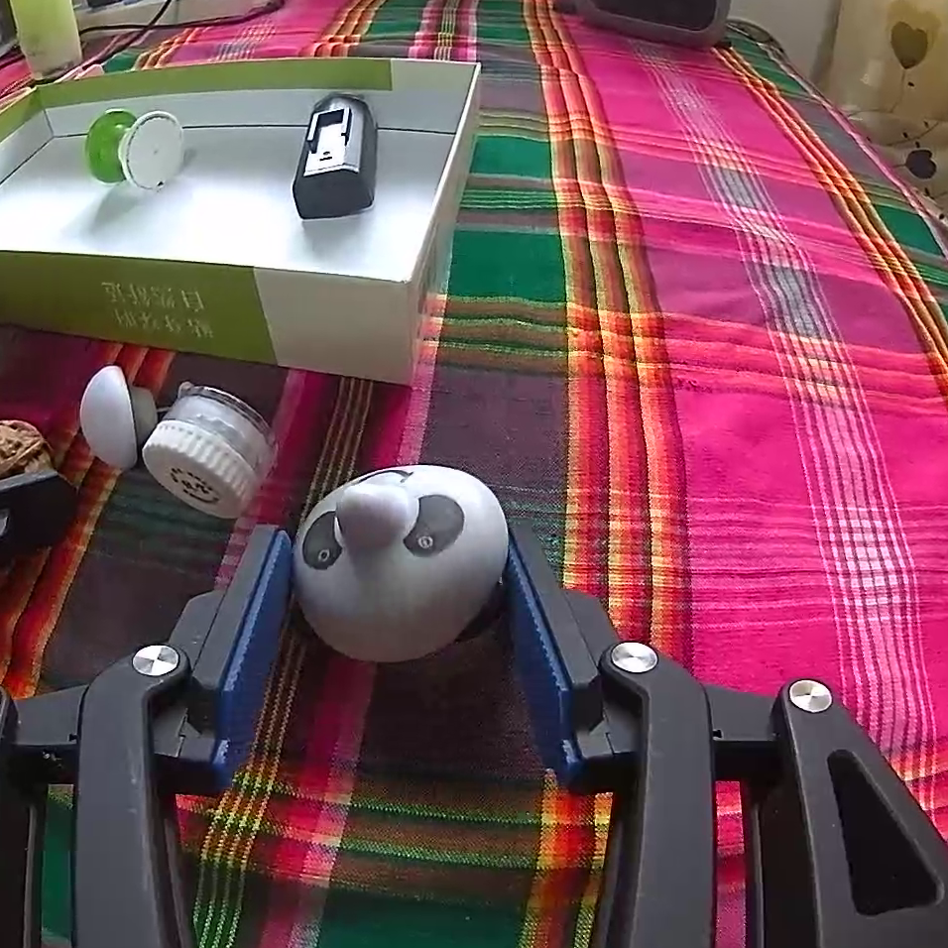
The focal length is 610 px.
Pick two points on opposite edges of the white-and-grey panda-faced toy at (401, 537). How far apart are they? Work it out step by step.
Real size ≈ 3.6 cm
Endpoints: (401, 468), (401, 660)
Apparent size = 660 - 468 = 192 px
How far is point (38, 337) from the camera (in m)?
0.183
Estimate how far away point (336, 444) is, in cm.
15.1
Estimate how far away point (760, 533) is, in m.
0.124
